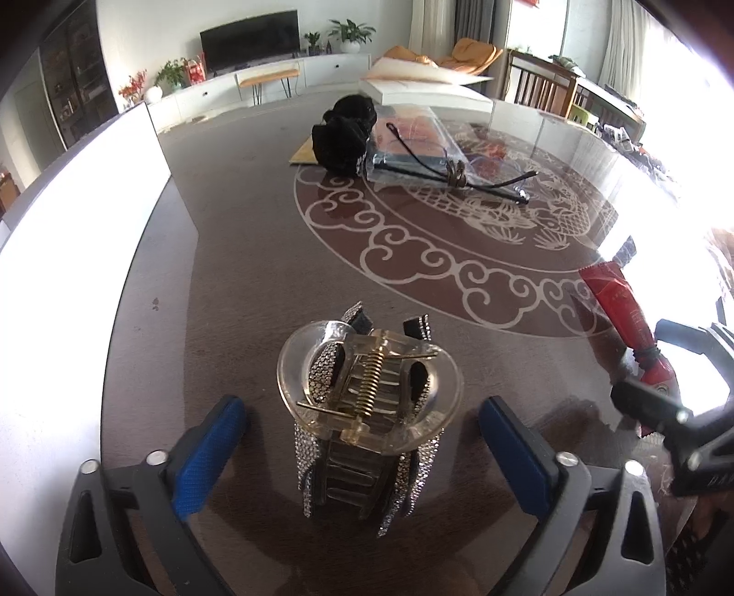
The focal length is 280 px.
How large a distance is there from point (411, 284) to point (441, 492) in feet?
0.405

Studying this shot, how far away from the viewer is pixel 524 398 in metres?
0.132

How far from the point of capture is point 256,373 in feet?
0.470

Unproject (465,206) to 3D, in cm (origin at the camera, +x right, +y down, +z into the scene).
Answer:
(9.3, -9.5, 22.5)

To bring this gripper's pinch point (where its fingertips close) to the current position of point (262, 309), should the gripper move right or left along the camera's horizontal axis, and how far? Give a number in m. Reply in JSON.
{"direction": "left", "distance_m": 0.059}

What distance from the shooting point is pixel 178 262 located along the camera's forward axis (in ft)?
0.619

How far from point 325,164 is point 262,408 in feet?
0.705

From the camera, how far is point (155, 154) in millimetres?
223

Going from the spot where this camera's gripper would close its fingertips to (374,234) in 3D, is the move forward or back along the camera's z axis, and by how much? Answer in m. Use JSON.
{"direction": "forward", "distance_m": 0.071}

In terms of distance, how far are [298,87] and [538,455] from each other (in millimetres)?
3563

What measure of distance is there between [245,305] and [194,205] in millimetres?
151

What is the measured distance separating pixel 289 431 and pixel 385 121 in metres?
0.333

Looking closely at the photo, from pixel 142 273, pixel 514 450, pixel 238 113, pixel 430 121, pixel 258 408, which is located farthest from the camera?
pixel 238 113

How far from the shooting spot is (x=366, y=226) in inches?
8.13

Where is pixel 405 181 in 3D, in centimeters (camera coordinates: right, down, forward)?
(4.3, -12.4, 24.3)

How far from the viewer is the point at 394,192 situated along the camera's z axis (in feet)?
0.762

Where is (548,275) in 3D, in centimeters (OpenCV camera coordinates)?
(14.8, -3.0, 18.4)

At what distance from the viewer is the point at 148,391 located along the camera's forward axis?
132 mm

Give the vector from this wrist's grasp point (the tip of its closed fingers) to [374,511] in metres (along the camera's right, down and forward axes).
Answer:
(0.006, 0.054, -0.026)

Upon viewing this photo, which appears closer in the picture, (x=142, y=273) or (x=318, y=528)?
(x=318, y=528)

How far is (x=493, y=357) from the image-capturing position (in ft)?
0.490

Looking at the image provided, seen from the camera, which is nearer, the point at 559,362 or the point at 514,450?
the point at 514,450

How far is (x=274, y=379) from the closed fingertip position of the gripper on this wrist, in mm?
46

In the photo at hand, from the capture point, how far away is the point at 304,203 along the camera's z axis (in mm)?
223

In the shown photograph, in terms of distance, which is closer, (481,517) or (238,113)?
(481,517)

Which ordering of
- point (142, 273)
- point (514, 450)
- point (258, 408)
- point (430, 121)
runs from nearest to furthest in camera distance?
point (514, 450), point (258, 408), point (142, 273), point (430, 121)

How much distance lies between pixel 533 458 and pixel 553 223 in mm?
247
